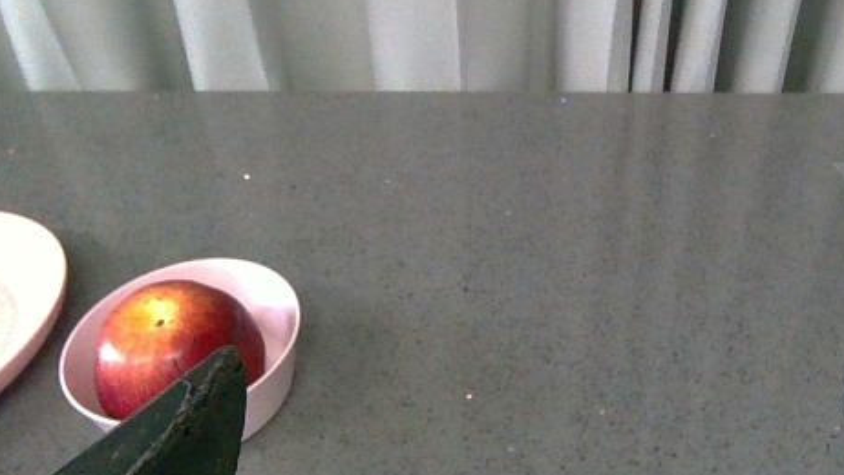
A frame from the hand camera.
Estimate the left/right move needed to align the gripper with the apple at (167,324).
158 mm left
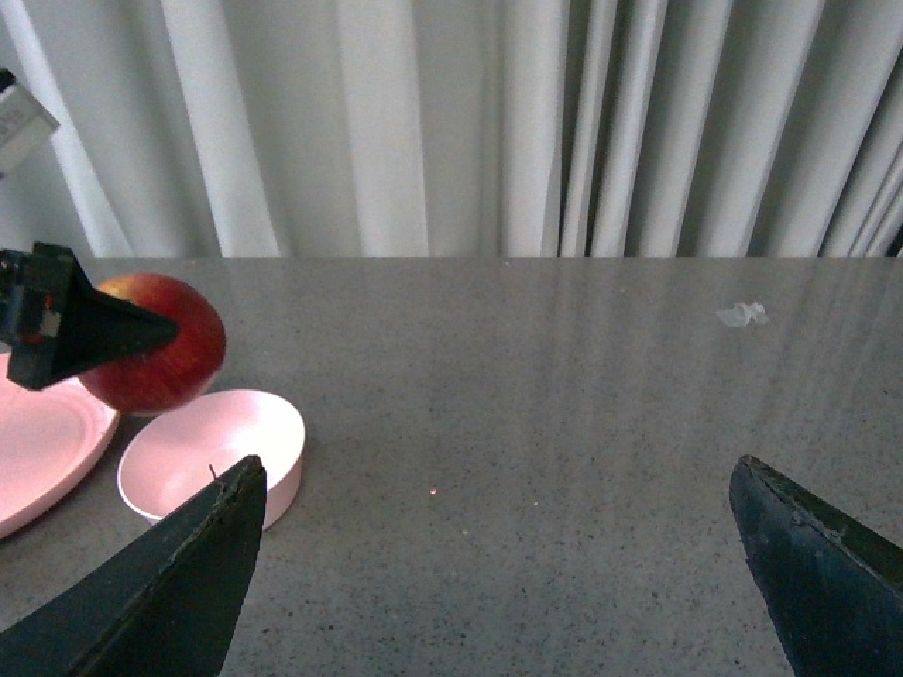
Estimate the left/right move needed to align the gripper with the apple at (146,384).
184 mm left
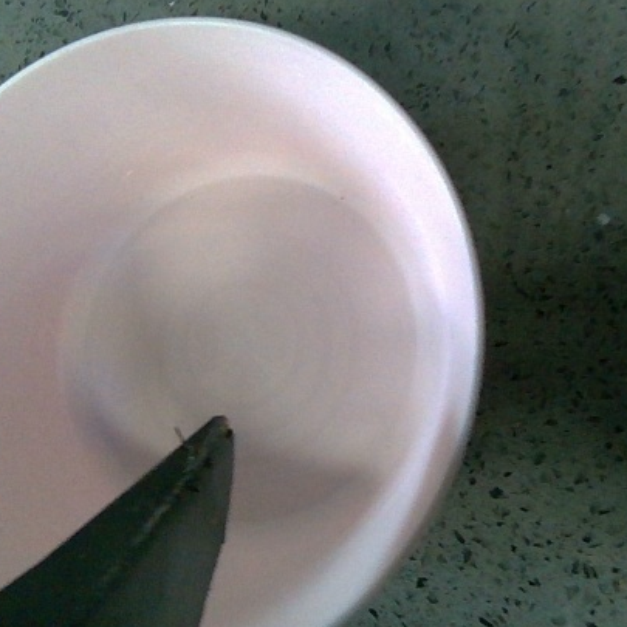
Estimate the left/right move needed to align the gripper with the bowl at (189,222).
58 mm left
